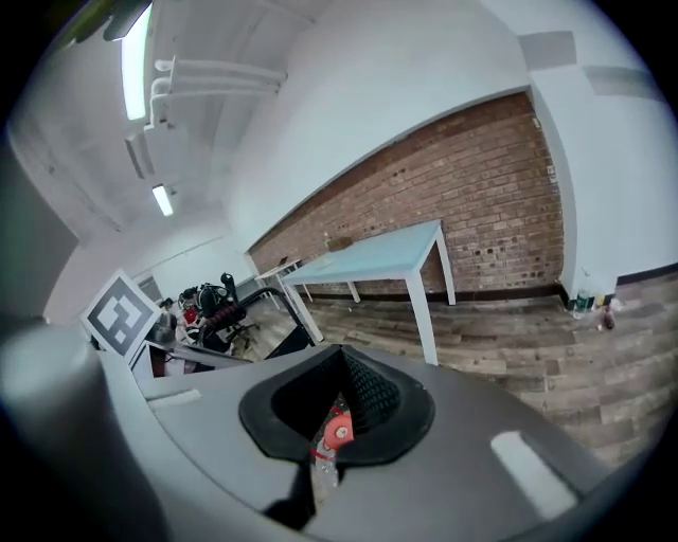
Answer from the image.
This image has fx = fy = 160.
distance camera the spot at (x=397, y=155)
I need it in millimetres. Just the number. 1042
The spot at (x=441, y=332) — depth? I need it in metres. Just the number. 1.017
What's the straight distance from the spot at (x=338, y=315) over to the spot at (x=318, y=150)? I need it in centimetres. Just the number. 179.8
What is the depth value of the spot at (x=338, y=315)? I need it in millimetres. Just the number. 1879
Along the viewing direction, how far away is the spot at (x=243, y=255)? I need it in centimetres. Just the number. 417.9
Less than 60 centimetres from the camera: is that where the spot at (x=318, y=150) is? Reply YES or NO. NO
